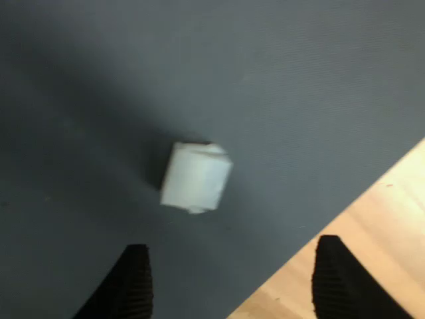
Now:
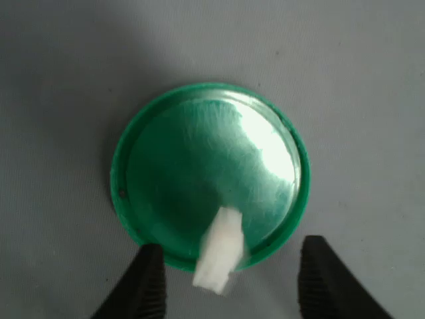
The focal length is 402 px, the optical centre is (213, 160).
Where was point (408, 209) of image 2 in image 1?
out of view
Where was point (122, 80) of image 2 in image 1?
out of view
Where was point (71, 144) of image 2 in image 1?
out of view
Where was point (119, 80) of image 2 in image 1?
out of view
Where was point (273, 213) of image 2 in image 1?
out of view
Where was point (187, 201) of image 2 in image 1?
out of view
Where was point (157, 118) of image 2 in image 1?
out of view
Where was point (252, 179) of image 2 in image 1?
out of view
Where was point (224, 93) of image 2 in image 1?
out of view
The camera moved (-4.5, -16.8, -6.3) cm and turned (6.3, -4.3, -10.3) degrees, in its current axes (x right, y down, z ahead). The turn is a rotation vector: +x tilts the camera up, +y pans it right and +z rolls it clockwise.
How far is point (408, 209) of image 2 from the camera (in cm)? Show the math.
Same point in image 1: out of view, so can't triangulate
Depth by eye: about 19.2 cm
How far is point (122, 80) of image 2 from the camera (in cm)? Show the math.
Same point in image 1: out of view, so can't triangulate
Depth by eye: about 16.8 cm
